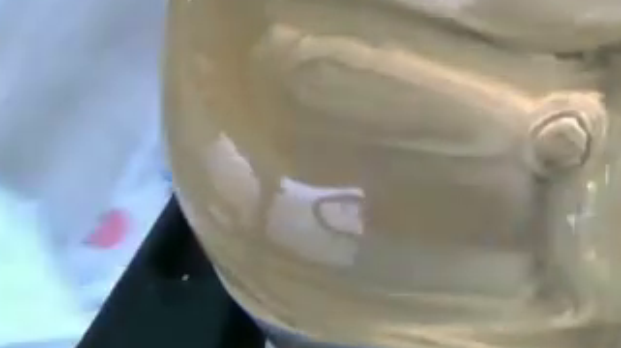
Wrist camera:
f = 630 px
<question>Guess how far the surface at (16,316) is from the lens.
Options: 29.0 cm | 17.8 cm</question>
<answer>29.0 cm</answer>
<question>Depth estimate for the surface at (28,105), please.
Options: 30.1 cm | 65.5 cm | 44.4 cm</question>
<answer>44.4 cm</answer>
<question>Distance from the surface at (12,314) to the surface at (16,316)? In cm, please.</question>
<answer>0.2 cm</answer>
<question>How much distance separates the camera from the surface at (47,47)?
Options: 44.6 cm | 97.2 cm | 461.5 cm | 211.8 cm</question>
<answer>44.6 cm</answer>
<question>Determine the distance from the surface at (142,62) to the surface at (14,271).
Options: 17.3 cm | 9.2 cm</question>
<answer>17.3 cm</answer>
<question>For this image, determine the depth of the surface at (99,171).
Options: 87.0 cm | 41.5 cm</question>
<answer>41.5 cm</answer>
